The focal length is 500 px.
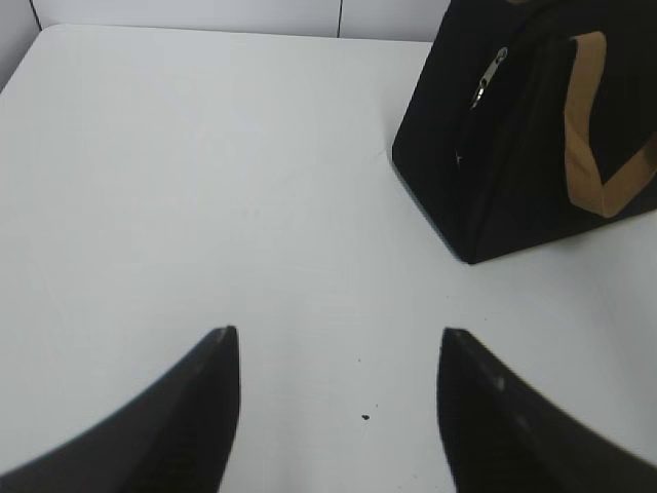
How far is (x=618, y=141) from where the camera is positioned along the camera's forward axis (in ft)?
1.295

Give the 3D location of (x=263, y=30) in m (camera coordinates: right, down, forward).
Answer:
(-0.090, -0.273, 0.696)

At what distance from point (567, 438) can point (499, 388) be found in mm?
15

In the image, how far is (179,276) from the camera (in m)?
0.404

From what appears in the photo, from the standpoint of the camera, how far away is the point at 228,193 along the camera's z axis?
18.71 inches

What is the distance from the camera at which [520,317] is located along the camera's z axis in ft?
1.327

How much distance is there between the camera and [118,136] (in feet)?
1.700

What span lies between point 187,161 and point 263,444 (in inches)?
11.30

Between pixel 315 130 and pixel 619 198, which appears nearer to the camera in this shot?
pixel 619 198

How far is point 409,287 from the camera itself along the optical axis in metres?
0.416

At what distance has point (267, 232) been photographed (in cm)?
44.5

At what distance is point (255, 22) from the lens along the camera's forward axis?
0.686m

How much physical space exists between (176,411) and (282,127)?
0.493 m

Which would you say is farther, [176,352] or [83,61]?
[83,61]

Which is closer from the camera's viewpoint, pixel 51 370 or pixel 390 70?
pixel 51 370

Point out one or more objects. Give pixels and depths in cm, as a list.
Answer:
- bag (512,133): 35.4 cm

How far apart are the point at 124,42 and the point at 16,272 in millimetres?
372

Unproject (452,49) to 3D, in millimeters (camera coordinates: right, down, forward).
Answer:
(97, -141, 400)
